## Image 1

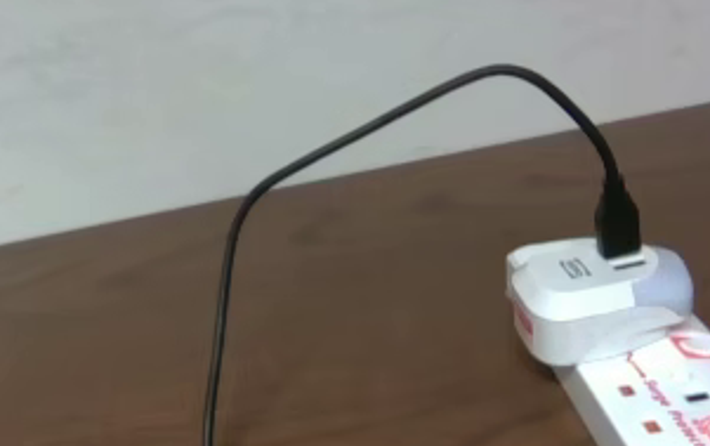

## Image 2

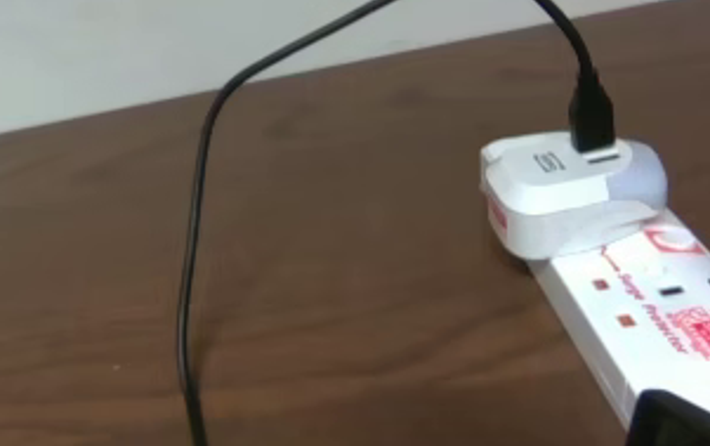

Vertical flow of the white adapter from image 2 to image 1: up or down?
down
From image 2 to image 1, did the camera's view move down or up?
up
